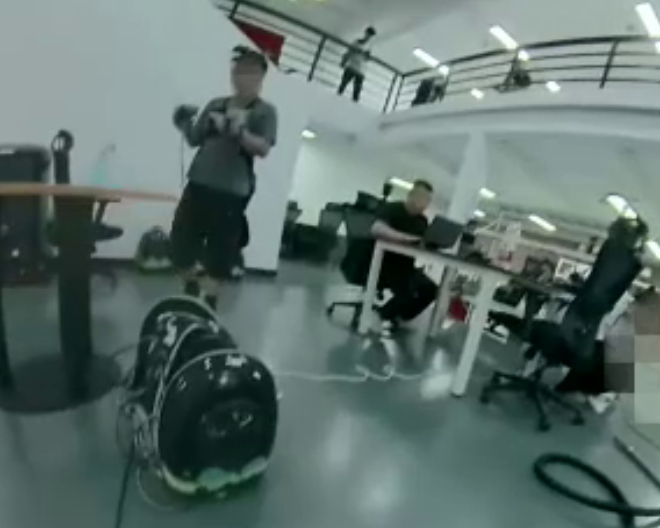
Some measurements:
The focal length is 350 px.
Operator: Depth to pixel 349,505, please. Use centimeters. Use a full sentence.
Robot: Pixel 349,505 appears at a camera distance of 84.1 cm.
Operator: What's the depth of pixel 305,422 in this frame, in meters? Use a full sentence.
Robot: The camera sees pixel 305,422 at a depth of 1.291 m.
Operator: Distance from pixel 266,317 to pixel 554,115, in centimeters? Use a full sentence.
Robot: The distance from pixel 554,115 to pixel 266,317 is 332.7 cm.
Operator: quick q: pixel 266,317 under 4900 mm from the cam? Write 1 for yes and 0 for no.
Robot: 1
